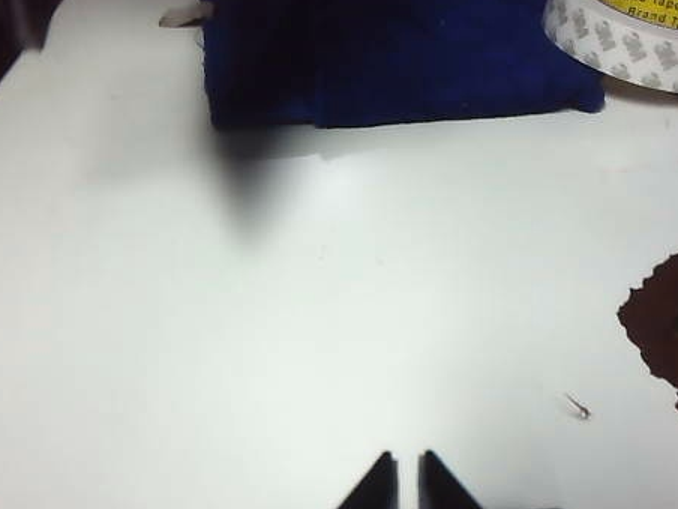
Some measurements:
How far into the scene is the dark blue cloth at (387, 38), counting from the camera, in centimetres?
39.6 centimetres.

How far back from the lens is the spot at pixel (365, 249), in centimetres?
27.7 centimetres.

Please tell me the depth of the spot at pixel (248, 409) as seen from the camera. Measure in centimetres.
22.6 centimetres.

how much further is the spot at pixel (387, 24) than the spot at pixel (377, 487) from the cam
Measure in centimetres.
32.2 centimetres.

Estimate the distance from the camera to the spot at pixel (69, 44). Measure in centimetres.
45.5 centimetres.

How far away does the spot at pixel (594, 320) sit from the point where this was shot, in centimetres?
23.6 centimetres.

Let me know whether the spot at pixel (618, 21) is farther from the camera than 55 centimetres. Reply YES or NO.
NO.

